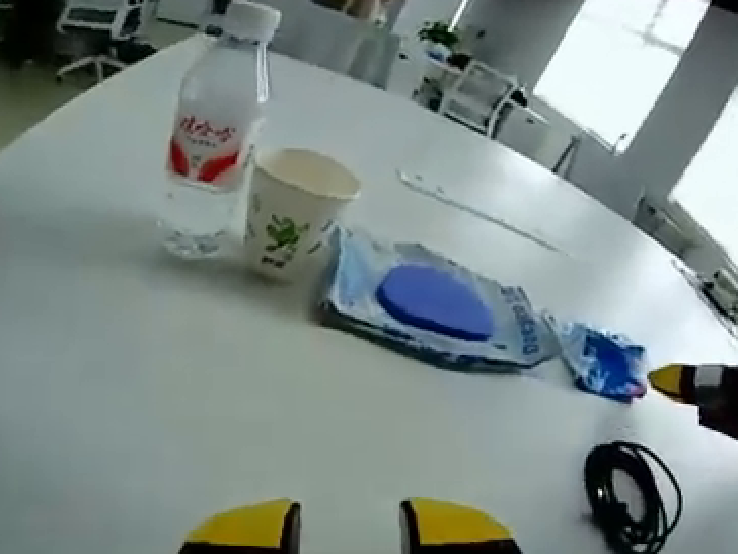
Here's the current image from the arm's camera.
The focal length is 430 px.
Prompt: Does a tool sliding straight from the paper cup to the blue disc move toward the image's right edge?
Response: Yes

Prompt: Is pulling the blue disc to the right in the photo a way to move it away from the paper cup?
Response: Yes

